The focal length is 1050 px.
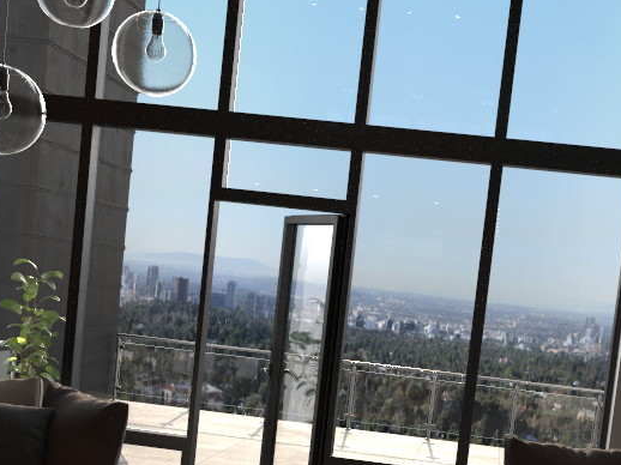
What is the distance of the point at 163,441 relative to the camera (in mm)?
6640

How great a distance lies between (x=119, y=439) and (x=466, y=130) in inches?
117

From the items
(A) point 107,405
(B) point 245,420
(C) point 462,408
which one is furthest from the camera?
(B) point 245,420

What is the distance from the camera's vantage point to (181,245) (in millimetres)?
6810

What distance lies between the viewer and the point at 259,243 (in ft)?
80.8

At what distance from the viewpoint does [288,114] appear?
674cm

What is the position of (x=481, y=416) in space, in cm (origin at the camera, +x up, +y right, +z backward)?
(-114, 106, -640)

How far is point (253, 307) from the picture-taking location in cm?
2457

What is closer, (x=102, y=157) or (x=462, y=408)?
(x=462, y=408)

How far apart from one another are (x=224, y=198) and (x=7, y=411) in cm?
214

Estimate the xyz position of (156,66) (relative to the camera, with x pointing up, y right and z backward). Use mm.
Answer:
(456, -428, -3083)

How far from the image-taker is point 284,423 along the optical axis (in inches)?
279

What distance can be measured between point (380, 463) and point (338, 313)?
98cm

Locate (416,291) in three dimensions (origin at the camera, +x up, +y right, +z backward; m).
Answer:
(-0.37, 0.66, -6.53)

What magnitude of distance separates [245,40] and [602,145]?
2300mm

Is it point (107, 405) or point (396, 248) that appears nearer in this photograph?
point (107, 405)

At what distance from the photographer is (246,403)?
37.3ft

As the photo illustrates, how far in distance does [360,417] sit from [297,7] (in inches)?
101

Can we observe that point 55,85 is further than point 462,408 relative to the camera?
Yes

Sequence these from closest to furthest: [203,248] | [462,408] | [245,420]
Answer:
[462,408], [203,248], [245,420]

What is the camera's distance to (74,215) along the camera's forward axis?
22.4 ft

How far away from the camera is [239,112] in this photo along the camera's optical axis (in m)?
6.80

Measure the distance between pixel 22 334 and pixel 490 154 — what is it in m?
3.22
